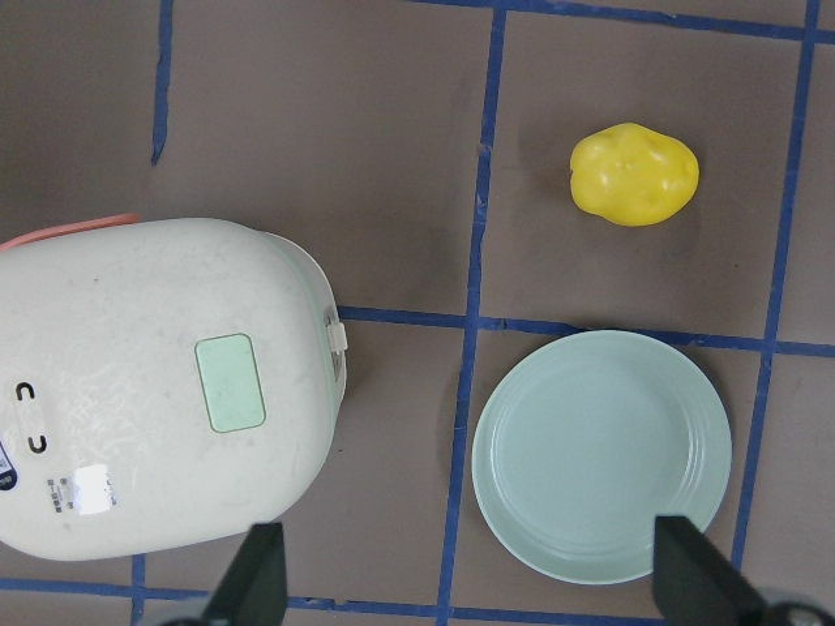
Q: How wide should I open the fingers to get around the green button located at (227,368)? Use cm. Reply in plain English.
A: In reality, the green button located at (227,368) is 2.5 centimetres wide.
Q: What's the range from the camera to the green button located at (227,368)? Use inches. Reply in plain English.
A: From the viewpoint of this photo, the green button located at (227,368) is 11.1 inches away.
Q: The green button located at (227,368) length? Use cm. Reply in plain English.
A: The true length of the green button located at (227,368), not its pixel size, is 4.5 centimetres.
